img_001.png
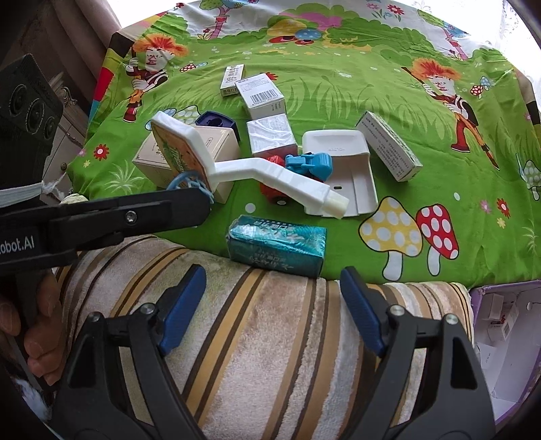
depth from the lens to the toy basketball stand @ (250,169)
105 mm.
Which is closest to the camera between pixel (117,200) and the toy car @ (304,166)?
Pixel (117,200).
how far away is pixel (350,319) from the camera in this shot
98 mm.
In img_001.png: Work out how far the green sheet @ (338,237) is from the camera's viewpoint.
168 mm.
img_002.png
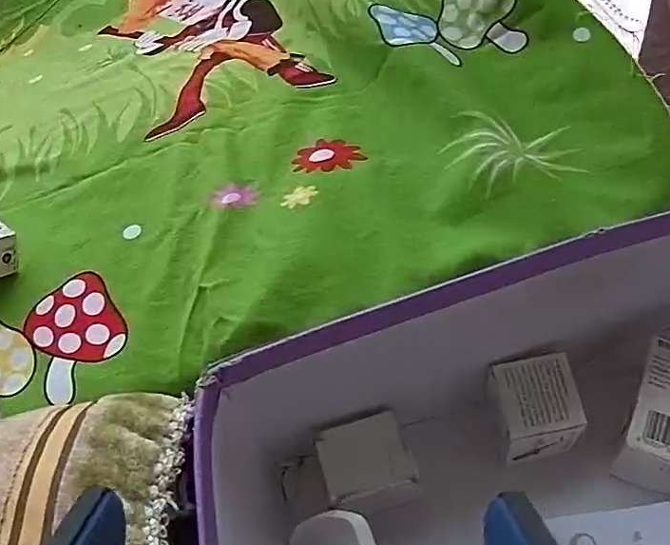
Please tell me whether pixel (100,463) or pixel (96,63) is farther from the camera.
Pixel (96,63).
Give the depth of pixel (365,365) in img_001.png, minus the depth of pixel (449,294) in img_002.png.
-152 mm.
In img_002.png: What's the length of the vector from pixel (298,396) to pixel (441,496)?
98 mm.
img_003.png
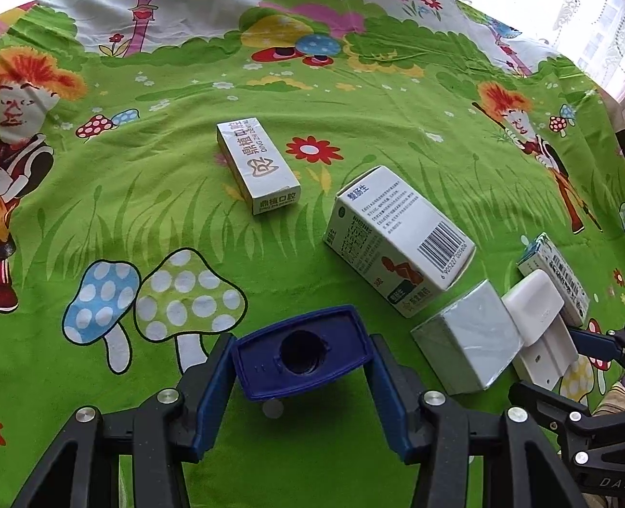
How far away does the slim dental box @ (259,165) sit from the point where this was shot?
172 mm.
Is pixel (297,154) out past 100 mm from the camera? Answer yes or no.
Yes.
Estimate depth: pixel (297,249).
165 mm.
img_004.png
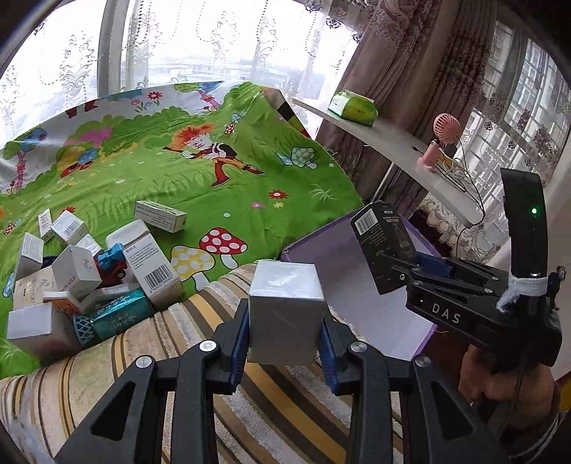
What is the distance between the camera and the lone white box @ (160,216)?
253 mm.
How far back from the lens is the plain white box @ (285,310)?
92 mm.
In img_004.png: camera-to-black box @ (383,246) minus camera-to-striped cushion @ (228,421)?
88 mm.
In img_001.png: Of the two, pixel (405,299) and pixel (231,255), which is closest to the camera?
Pixel (405,299).
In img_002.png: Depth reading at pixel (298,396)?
241 mm.
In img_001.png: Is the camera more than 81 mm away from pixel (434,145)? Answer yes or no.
Yes.
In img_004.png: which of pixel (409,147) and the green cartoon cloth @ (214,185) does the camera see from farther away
Pixel (409,147).
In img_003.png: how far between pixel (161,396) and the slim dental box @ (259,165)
139 mm.
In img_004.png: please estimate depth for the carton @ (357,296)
361 mm.
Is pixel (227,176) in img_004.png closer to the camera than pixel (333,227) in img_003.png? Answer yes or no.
No.
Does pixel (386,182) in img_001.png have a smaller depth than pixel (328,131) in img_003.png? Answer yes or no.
Yes.
